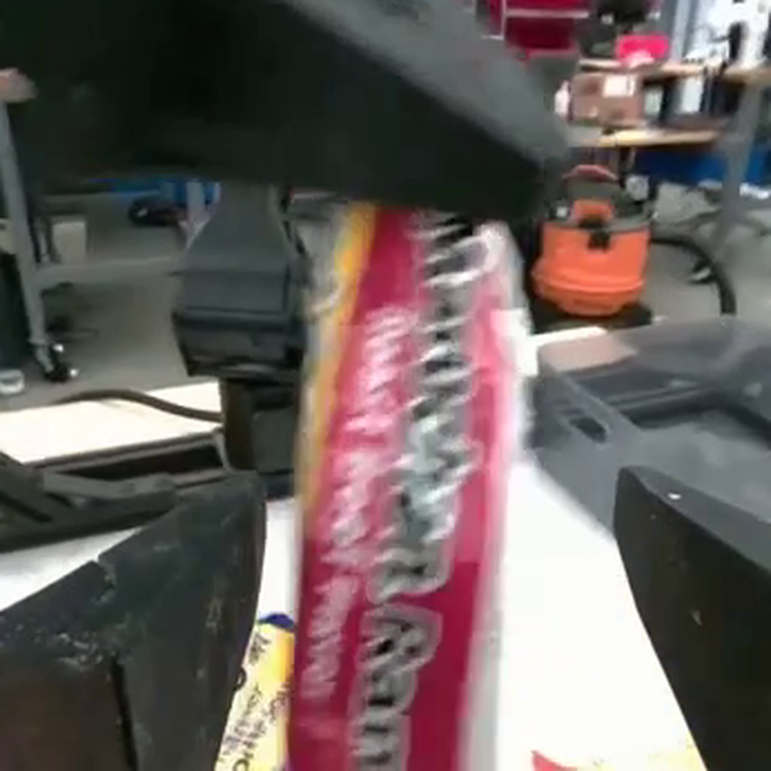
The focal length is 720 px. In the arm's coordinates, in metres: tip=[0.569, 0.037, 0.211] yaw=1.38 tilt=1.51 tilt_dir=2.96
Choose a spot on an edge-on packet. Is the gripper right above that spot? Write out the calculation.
Edge-on packet: at (399, 482)
Spot straight below the gripper: (438, 496)
Error right in the image ≈ -0.005 m
Error up in the image ≈ -0.009 m
Image right, in the arm's axes = (cos(yaw), sin(yaw)) = (cos(1.38), sin(1.38)) = (0.190, 0.982)
Image up, in the arm's axes = (-sin(yaw), cos(yaw)) = (-0.982, 0.190)
Move = error right · image right + error up · image up = -0.005 · (0.190, 0.982) + (-0.009) · (-0.982, 0.190) = (0.008, -0.007) m
Goal = tip + move = (0.569, 0.037) + (0.008, -0.007) = (0.577, 0.030) m
Length of the move = √(0.008² + (-0.007)²) = 0.011 m
Lined up (within 0.02 m)? 0.011 < 0.02, so yes
